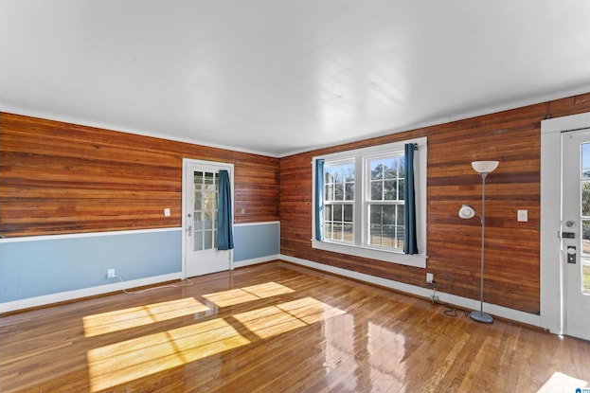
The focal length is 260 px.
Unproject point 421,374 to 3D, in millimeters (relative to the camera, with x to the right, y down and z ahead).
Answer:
(1013, 1420, 2101)

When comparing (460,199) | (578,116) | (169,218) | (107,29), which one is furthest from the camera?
(169,218)

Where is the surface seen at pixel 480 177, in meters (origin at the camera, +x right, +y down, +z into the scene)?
(2.28, -0.23, 3.21)

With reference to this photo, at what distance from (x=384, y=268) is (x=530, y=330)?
1805mm

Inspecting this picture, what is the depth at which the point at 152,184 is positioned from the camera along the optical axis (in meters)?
4.35

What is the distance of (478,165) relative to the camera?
285 centimetres

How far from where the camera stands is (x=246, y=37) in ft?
5.85

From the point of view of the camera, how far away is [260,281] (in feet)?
14.8

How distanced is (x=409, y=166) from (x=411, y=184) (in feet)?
0.86

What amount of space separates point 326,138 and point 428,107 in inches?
72.4

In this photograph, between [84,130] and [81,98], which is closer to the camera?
[81,98]

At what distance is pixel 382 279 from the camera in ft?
13.9

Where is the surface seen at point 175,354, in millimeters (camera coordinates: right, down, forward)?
(-1069, 1416, 2363)

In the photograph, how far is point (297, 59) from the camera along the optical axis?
6.77 ft

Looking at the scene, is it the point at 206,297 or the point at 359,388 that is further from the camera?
the point at 206,297

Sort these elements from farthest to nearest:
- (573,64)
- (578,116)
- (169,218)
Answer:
(169,218) > (578,116) > (573,64)

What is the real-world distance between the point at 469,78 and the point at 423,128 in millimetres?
1420

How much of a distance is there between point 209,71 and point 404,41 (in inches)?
62.1

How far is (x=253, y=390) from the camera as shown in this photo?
6.30 feet

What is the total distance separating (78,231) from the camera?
368 centimetres

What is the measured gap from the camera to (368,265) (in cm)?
441

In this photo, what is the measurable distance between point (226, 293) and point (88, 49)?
3.29 meters

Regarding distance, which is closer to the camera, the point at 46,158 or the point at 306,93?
the point at 306,93
